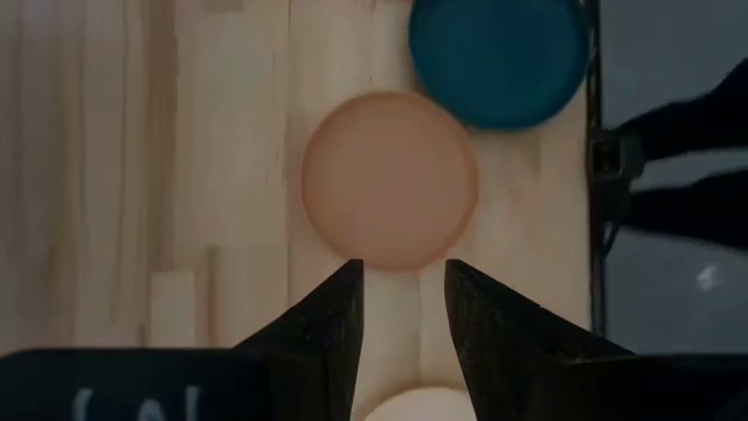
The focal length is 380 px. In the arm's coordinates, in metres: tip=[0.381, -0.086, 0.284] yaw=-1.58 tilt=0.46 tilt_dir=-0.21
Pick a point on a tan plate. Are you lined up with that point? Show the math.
Tan plate: pixel (389, 179)
Where the gripper would land: (360, 262)
Error right in the picture ≈ 0.031 m
Error up in the picture ≈ 0.088 m
Picture right, in the arm's axes = (cos(yaw), sin(yaw)) = (cos(-1.58), sin(-1.58)) = (-0.009, -1.000)
Picture up, in the arm's axes = (-sin(yaw), cos(yaw)) = (1.000, -0.009)
Move = error right * picture right + error up * picture up = 0.031 * (-0.009, -1.000) + 0.088 * (1.000, -0.009) = (0.088, -0.032) m
Goal = tip + move = (0.381, -0.086) + (0.088, -0.032) = (0.469, -0.118) m
Length of the move = sqrt(0.088^2 + (-0.032)^2) = 0.094 m
Lined up (within 0.02 m)? 0.094 >= 0.02, so no
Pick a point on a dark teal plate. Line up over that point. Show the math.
Dark teal plate: pixel (498, 59)
Where the gripper would land: (360, 262)
Error right in the picture ≈ 0.152 m
Error up in the picture ≈ 0.222 m
Picture right, in the arm's axes = (cos(yaw), sin(yaw)) = (cos(-1.58), sin(-1.58)) = (-0.009, -1.000)
Picture up, in the arm's axes = (-sin(yaw), cos(yaw)) = (1.000, -0.009)
Move = error right * picture right + error up * picture up = 0.152 * (-0.009, -1.000) + 0.222 * (1.000, -0.009) = (0.221, -0.154) m
Goal = tip + move = (0.381, -0.086) + (0.221, -0.154) = (0.602, -0.240) m
Length of the move = sqrt(0.221^2 + (-0.154)^2) = 0.269 m
Lined up to begin with (within 0.02 m)? 0.269 >= 0.02, so no
